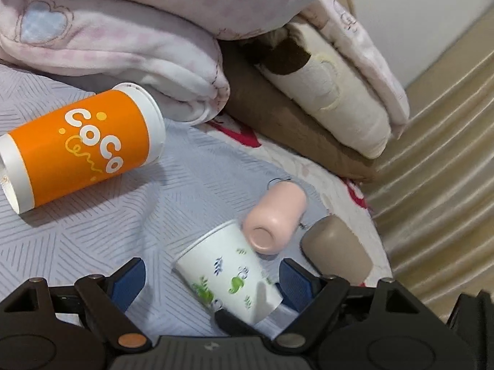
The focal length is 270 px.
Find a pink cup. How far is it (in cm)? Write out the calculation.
Location: (270, 226)
Opposite edges: (258, 202), (294, 232)
Apparent size = √((294 - 258)² + (232 - 202)²) = 47 px
Actual size ≈ 5.4 cm
Distance from the camera = focal length · actual size / apparent size = 270 · 5.4 / 47 = 31.0 cm
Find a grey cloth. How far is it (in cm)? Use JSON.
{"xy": [111, 223], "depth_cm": 22.2}
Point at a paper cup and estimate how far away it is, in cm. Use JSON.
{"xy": [100, 136], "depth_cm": 18.6}
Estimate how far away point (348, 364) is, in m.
0.047
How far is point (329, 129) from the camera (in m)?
0.602
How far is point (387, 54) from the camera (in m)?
0.914
